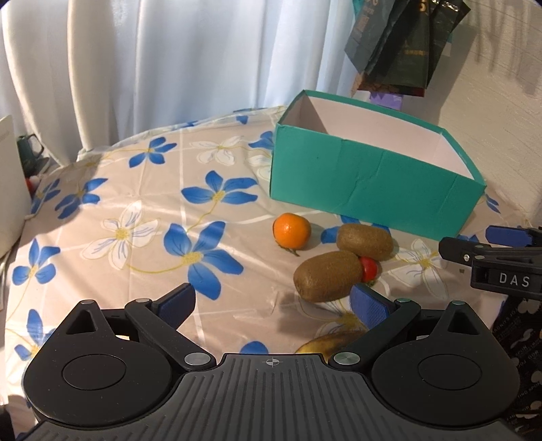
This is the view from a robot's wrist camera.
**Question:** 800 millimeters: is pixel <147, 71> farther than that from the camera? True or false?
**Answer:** false

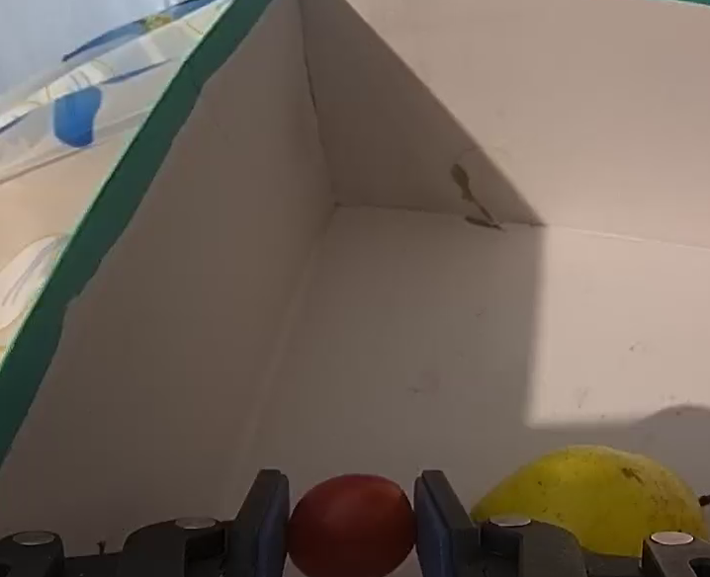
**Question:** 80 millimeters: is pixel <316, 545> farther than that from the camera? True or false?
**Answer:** true

